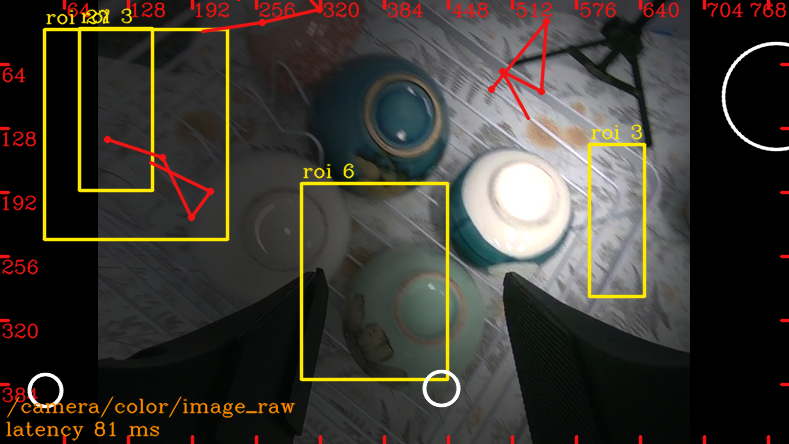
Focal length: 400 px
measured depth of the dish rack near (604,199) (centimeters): 43
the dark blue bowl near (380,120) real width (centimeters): 10
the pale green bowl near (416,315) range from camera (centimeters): 27
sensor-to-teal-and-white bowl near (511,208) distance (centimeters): 31
